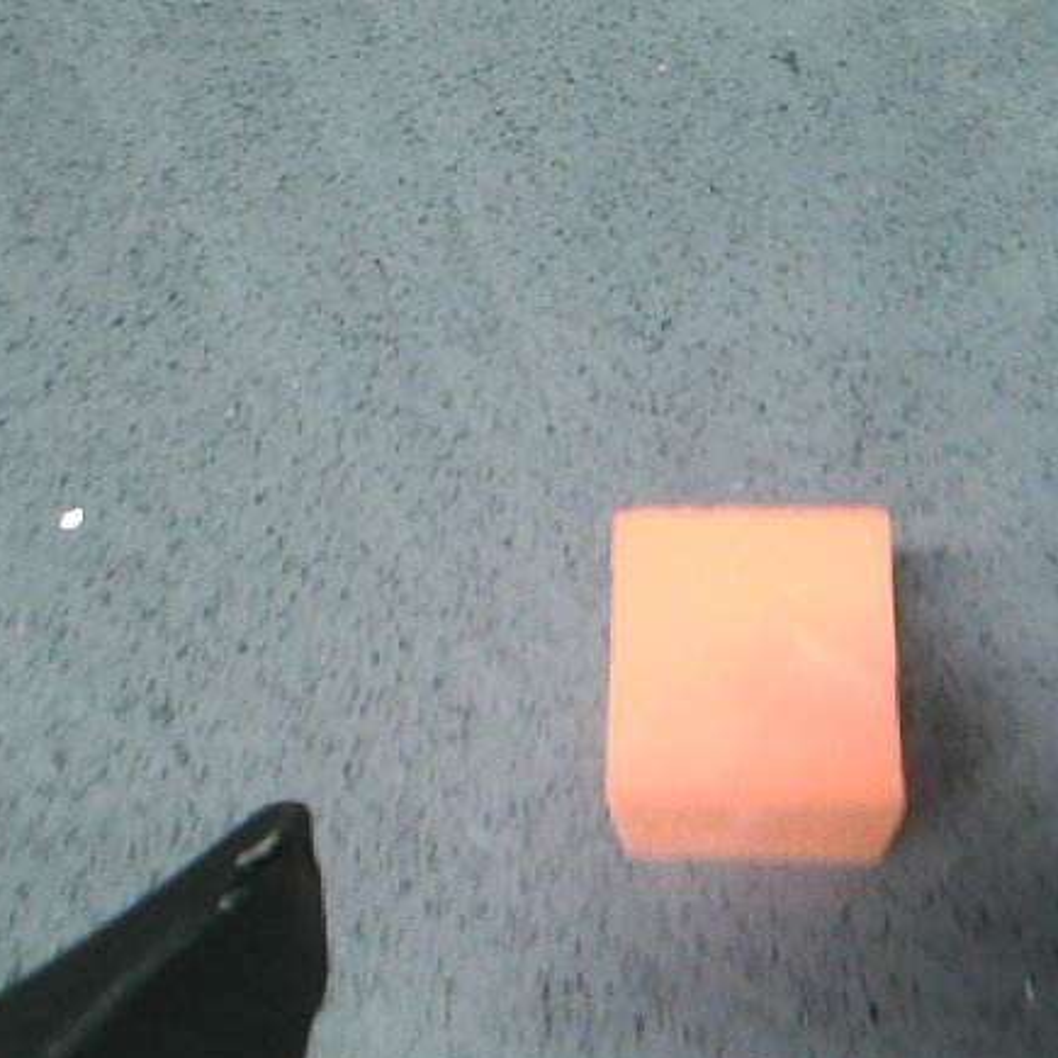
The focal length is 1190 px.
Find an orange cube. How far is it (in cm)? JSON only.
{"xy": [752, 679], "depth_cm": 24.0}
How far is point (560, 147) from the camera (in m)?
0.383
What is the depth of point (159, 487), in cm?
33.1
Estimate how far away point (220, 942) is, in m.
0.090
